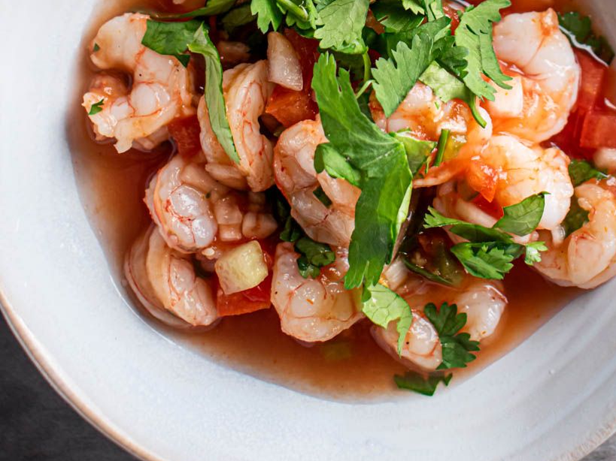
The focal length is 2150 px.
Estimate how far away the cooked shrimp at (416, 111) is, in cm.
45.6
